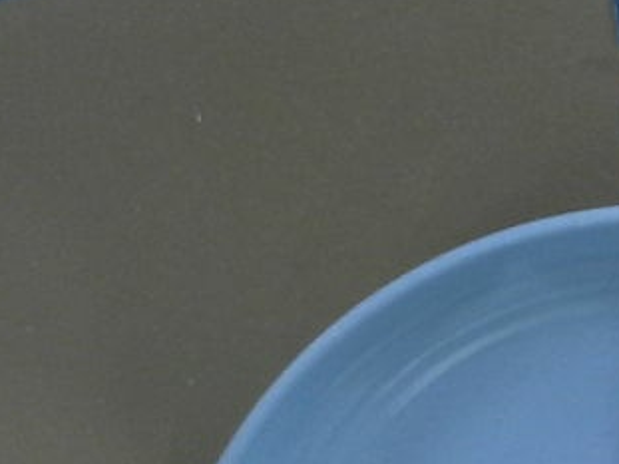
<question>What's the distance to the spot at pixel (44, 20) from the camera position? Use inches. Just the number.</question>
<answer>8.6</answer>
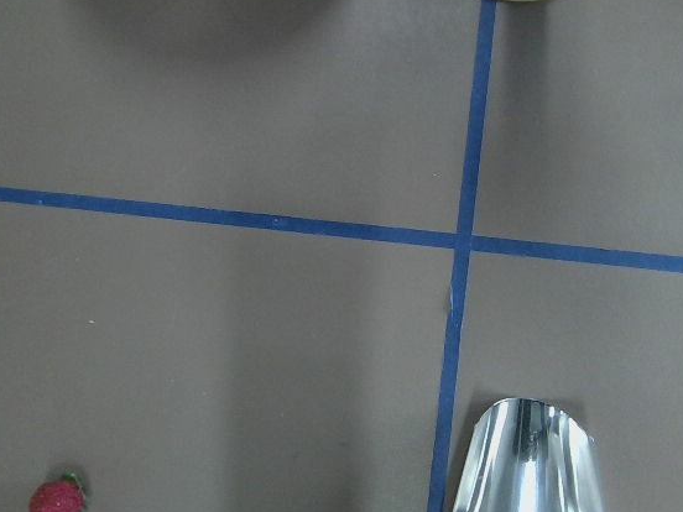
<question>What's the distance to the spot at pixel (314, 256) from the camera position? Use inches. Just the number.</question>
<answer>14.8</answer>
